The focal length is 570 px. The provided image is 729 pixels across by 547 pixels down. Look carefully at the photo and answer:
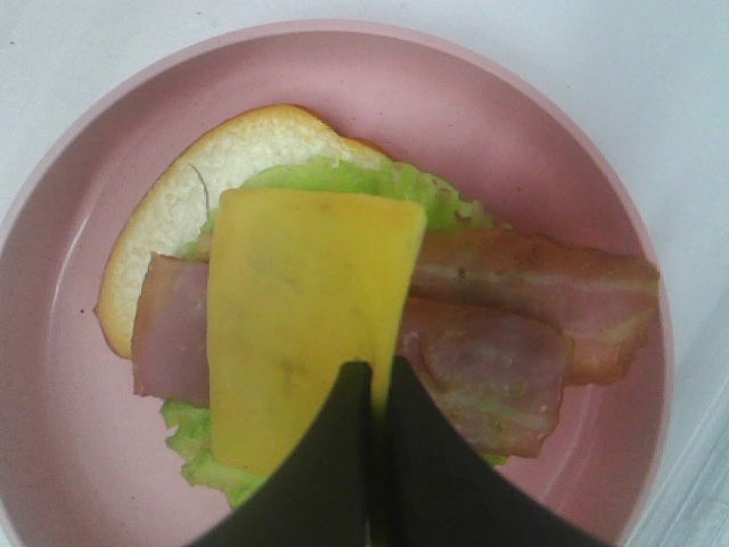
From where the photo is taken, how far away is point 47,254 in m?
0.17

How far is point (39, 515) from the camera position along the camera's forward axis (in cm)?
17.2

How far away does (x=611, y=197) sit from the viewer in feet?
0.57

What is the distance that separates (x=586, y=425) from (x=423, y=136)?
11.3cm

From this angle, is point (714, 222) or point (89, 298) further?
point (714, 222)

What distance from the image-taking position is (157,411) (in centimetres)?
19.1

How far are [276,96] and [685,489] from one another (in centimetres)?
20.3

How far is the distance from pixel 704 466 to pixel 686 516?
0.02 meters

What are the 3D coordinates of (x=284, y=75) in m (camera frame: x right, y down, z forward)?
(-0.025, -0.056, 0.180)

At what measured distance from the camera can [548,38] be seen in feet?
0.66

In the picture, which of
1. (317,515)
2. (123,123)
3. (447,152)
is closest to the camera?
(317,515)

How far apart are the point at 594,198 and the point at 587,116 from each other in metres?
0.04

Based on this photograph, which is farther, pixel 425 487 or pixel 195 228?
pixel 195 228

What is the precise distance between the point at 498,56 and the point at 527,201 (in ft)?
0.17

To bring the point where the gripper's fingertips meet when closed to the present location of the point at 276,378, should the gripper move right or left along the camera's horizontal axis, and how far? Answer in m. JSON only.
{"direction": "left", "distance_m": 0.022}

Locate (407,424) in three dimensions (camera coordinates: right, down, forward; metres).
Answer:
(0.007, 0.027, 0.090)

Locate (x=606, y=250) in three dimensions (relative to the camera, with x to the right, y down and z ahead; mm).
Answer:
(76, -1, 179)

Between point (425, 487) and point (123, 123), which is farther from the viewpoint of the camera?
point (123, 123)

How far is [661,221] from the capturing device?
20.6 centimetres

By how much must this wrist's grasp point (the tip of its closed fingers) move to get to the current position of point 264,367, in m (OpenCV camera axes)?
(-0.025, -0.003, 0.022)

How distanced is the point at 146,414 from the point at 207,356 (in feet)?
0.18

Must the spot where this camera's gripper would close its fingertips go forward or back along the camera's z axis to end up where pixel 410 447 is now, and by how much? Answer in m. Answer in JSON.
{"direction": "back", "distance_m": 0.037}

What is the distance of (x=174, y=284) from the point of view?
0.16 meters

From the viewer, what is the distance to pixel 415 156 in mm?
193

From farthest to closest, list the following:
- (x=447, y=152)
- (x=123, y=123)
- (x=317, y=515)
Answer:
(x=447, y=152)
(x=123, y=123)
(x=317, y=515)

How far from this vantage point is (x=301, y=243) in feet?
0.45

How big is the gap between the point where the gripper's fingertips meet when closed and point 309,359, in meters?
0.02
